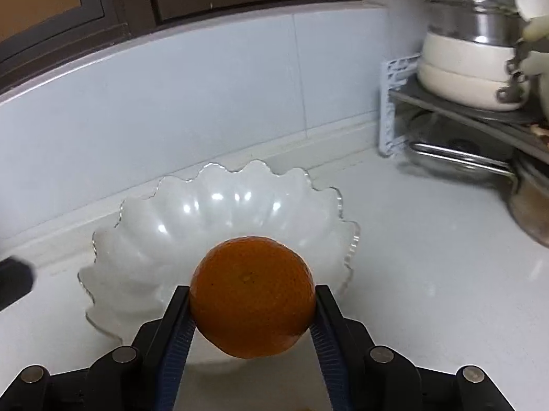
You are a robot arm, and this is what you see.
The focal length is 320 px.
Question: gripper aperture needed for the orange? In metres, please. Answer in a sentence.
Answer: The orange measures 0.041 m across.

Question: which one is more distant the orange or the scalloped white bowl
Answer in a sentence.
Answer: Looking at the orange and the scalloped white bowl, the one further back is the scalloped white bowl.

